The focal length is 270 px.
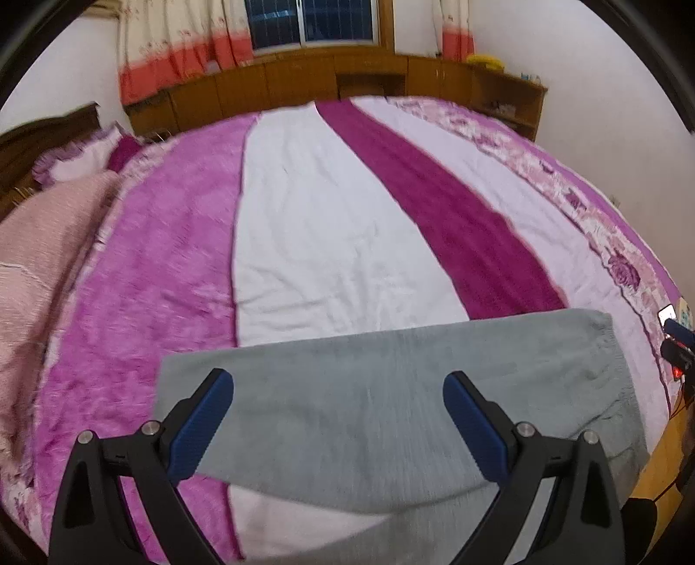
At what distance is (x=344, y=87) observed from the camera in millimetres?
1655

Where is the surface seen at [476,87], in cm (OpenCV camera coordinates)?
(112.3, -167.2, 140.5)

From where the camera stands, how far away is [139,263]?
39.5 centimetres

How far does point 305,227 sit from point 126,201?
1.929 feet

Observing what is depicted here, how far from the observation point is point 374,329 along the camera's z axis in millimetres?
294

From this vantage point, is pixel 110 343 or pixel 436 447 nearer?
pixel 436 447

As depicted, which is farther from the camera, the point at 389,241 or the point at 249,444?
the point at 389,241

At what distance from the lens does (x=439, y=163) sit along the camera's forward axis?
21.05 inches

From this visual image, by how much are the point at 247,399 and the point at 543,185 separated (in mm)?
750

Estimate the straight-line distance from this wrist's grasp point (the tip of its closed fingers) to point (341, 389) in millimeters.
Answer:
134

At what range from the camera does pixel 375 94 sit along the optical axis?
1754mm

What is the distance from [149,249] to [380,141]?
0.63m

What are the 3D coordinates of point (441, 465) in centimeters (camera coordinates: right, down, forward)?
(9.4, 15.0, 18.8)

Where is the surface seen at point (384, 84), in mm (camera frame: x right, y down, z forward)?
(407, -1786, 1682)

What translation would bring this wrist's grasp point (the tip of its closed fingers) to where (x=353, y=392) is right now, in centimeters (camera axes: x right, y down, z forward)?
(1.8, 5.8, 11.8)

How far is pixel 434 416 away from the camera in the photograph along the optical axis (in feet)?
0.73

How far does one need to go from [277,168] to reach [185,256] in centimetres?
30.2

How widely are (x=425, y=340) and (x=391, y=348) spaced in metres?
0.04

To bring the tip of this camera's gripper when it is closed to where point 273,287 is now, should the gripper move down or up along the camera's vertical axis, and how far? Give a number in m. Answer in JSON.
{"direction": "up", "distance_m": 0.048}

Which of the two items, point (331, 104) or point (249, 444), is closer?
point (249, 444)

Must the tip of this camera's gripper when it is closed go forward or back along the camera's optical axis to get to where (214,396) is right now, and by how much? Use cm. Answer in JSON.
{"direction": "back", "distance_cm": 3.8}

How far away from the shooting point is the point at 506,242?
35.7 centimetres

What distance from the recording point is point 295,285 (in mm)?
340

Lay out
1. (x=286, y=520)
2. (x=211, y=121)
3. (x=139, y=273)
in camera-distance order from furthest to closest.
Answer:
(x=211, y=121)
(x=139, y=273)
(x=286, y=520)

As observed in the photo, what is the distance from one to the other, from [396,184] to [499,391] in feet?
1.33

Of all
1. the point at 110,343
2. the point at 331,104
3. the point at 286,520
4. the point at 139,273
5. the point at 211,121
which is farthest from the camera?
the point at 211,121

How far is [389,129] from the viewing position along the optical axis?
2.349 feet
